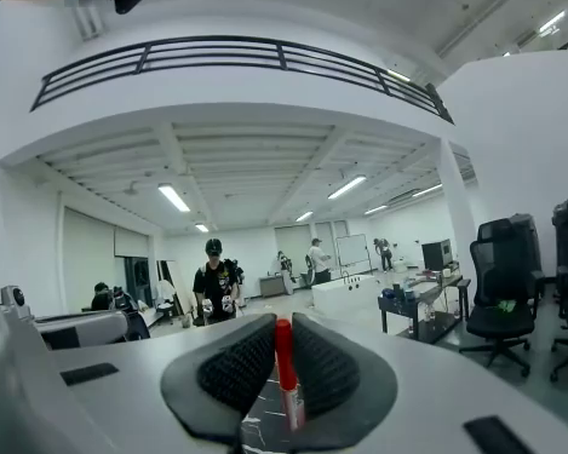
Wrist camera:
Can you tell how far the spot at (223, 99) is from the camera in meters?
1.26 m

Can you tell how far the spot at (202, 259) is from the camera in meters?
5.64 m

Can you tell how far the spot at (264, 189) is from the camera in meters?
3.95 m

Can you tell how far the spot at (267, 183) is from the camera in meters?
3.66 m

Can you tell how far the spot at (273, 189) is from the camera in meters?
4.03 m

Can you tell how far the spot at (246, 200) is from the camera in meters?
4.41 m

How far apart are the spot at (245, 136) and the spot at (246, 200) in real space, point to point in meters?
2.40 m

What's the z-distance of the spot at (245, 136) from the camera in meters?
2.10 m

